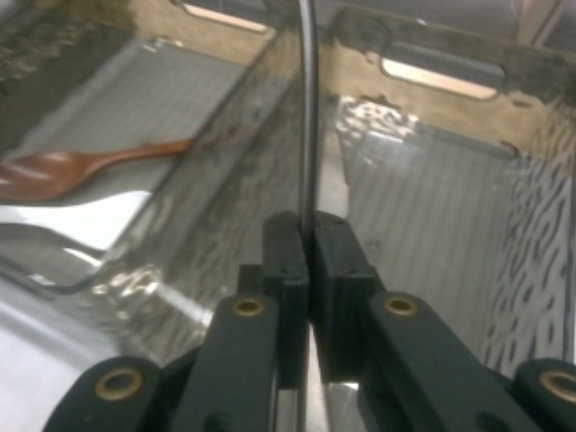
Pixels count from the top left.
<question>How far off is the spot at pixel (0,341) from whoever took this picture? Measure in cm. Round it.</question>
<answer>21 centimetres</answer>
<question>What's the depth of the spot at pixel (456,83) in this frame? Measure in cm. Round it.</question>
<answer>28 centimetres</answer>
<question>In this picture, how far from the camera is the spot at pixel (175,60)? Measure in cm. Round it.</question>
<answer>35 centimetres</answer>
